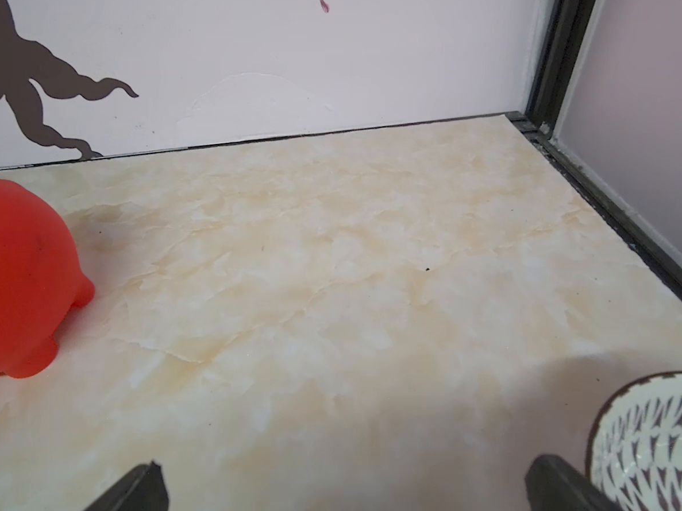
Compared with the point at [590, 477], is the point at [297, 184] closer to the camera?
No

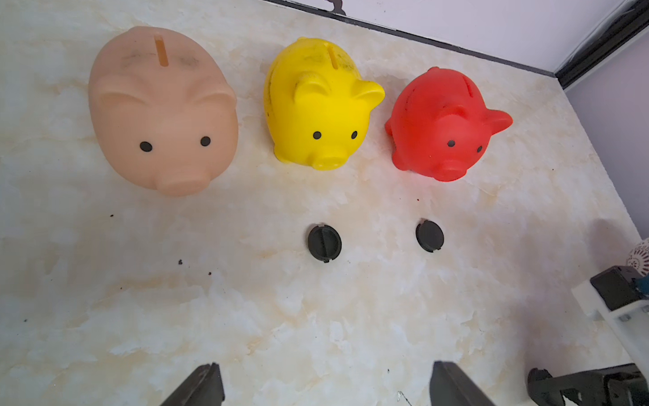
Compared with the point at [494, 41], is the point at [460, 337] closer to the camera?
Yes

